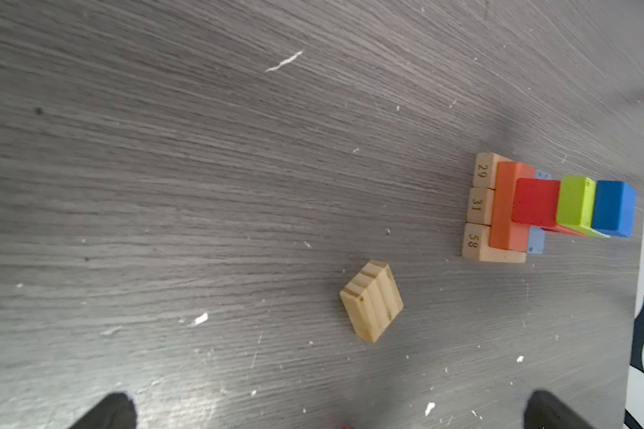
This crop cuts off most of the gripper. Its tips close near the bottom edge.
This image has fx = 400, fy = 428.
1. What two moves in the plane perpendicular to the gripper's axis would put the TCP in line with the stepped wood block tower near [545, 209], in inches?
right by 5.9 inches and down by 1.8 inches
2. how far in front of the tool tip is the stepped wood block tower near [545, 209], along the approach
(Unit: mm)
around 171 millimetres
